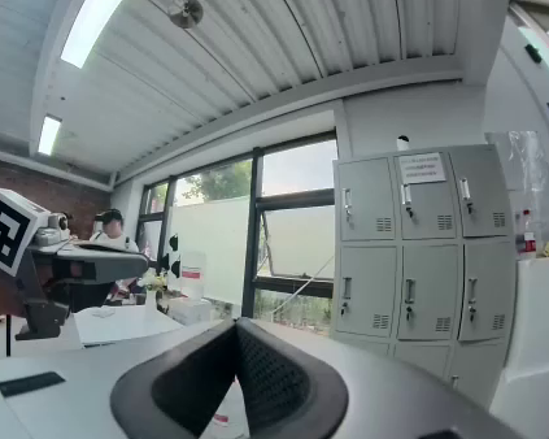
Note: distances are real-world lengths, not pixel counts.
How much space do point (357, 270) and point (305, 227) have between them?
1.046 meters

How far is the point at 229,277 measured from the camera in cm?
216.9

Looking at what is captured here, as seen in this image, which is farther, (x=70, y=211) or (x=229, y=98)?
(x=70, y=211)

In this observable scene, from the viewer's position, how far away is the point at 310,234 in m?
1.925

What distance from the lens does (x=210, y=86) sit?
1695 millimetres

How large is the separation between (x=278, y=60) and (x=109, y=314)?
2534 millimetres

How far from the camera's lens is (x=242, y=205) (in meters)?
2.277

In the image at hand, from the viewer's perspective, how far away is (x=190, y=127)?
2320 millimetres

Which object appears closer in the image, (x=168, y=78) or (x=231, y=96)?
(x=168, y=78)

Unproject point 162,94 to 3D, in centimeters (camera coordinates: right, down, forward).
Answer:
(-114.3, -137.3, 167.7)

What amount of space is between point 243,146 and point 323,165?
0.960 m

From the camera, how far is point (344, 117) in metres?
1.599

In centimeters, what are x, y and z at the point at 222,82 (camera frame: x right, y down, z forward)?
(-46.5, -136.5, 166.7)

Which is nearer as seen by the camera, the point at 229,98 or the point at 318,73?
the point at 318,73

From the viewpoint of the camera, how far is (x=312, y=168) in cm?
204.0

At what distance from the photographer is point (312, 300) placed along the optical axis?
1742 mm

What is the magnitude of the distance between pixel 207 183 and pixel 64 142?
274.3 centimetres
